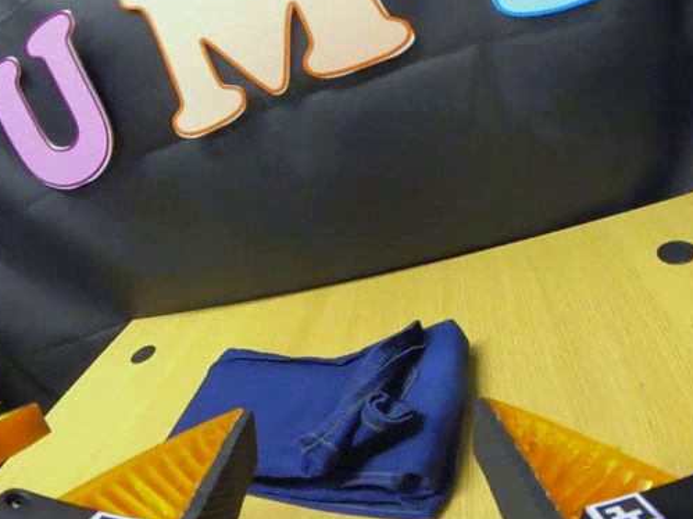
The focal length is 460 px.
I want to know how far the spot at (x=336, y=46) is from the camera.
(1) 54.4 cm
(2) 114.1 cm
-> (1) 54.4 cm
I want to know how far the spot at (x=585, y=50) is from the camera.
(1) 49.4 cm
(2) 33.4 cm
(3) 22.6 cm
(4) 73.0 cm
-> (1) 49.4 cm
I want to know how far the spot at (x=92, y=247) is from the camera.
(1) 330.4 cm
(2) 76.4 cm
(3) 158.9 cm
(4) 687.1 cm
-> (2) 76.4 cm
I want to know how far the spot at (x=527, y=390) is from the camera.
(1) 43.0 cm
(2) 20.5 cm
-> (1) 43.0 cm
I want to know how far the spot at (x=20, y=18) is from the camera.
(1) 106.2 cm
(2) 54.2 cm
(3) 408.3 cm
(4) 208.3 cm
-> (2) 54.2 cm
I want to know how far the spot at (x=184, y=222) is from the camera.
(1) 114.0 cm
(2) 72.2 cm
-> (2) 72.2 cm
